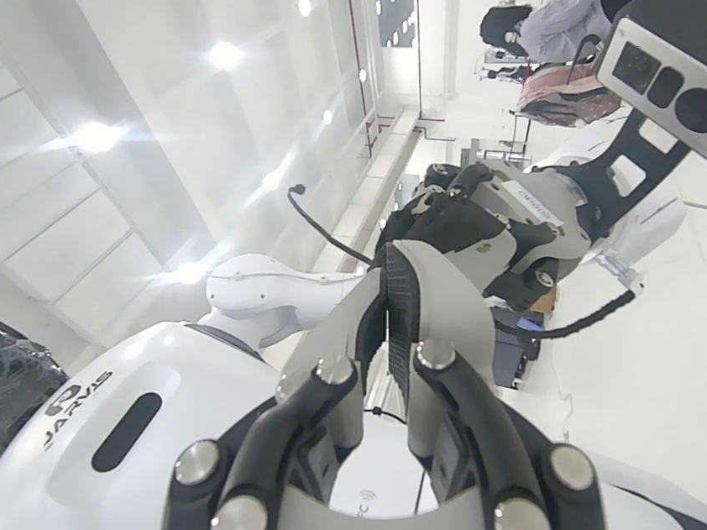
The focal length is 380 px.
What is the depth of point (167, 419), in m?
0.345
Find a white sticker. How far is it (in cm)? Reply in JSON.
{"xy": [512, 188], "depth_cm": 19.6}
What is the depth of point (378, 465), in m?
0.325
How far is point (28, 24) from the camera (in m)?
2.819
